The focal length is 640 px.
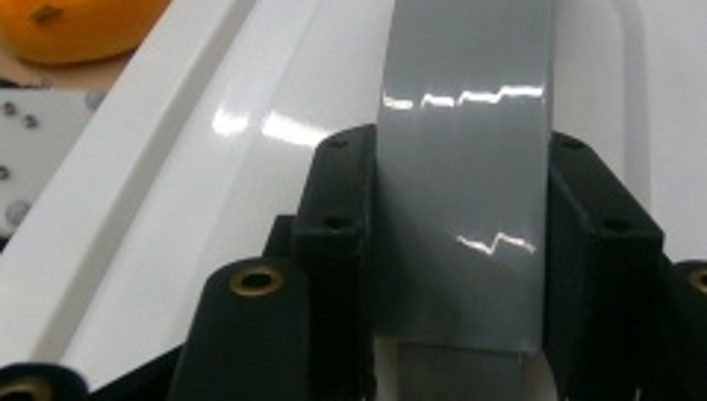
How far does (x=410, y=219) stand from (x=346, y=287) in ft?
0.072

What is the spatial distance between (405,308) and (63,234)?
0.055 m

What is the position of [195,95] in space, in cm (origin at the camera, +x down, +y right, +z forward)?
(-2.2, -3.3, 13.7)

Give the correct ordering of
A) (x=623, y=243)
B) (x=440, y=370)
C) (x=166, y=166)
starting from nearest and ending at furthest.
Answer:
1. (x=623, y=243)
2. (x=440, y=370)
3. (x=166, y=166)

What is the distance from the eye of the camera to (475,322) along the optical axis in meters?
0.088

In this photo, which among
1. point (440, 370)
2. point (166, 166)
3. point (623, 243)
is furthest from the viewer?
point (166, 166)

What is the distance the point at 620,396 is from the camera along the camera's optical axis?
0.253 feet

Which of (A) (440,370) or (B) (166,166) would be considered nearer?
(A) (440,370)

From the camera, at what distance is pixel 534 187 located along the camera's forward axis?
0.087 metres

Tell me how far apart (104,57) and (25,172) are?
22.6 cm

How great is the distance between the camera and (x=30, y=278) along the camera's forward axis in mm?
99

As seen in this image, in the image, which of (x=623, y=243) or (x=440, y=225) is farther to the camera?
(x=440, y=225)

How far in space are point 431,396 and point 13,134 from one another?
0.532ft

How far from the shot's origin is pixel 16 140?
196 mm

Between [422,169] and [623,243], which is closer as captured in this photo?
[623,243]

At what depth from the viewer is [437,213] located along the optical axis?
3.59 inches

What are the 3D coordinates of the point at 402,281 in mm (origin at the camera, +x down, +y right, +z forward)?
(11, 7, 92)

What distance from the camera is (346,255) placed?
72 millimetres

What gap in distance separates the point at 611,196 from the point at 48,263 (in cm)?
8.2

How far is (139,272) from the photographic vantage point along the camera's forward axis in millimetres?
103

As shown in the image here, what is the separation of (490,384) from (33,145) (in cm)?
16.5

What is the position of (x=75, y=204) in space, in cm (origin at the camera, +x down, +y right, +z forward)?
(0.1, -4.5, 10.7)

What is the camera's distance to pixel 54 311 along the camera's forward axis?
95 millimetres
